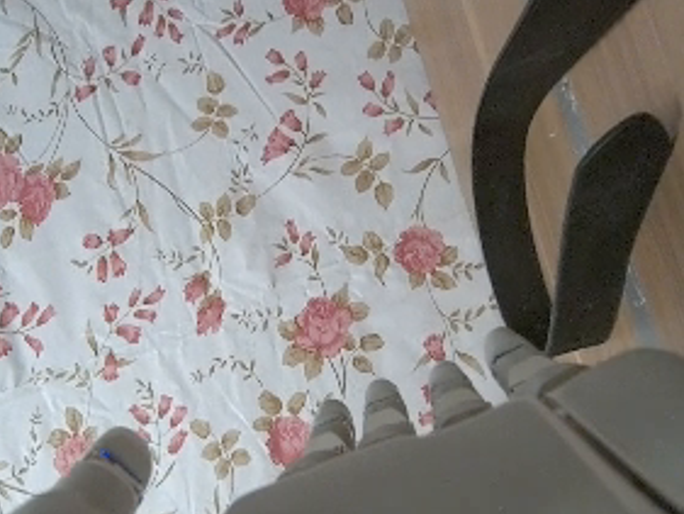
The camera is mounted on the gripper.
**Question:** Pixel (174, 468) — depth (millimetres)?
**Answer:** 515

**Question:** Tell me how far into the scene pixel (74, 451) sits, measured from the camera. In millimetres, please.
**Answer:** 524

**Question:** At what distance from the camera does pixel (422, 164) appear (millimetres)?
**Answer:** 560

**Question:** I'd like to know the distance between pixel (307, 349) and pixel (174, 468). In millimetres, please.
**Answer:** 172

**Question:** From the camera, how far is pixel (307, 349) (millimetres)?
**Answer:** 531

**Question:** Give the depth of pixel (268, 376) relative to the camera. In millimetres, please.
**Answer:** 528

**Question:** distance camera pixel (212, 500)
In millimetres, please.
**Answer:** 507

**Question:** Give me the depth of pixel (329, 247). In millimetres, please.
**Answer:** 551

